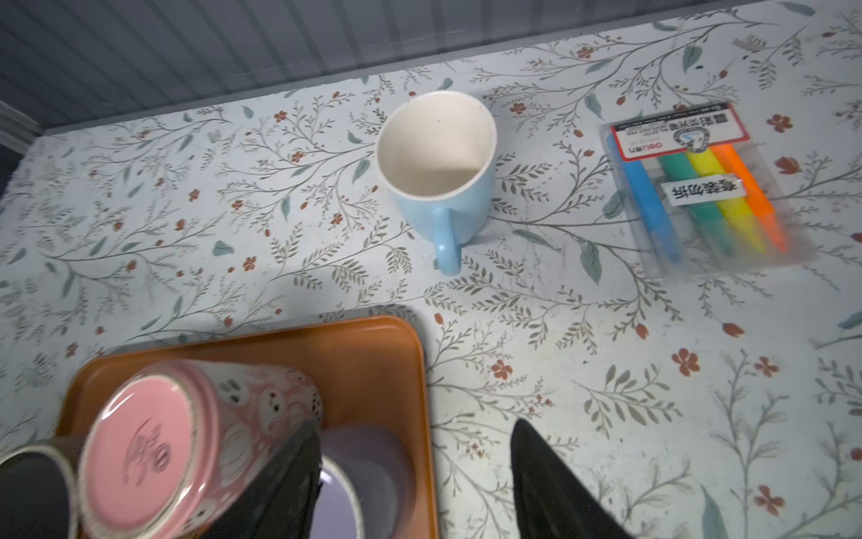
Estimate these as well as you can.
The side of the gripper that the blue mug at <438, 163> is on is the right.
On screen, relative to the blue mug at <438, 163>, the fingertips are lower.
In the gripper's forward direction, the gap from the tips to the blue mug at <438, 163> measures 0.207 metres.
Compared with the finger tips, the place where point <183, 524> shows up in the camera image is lower.
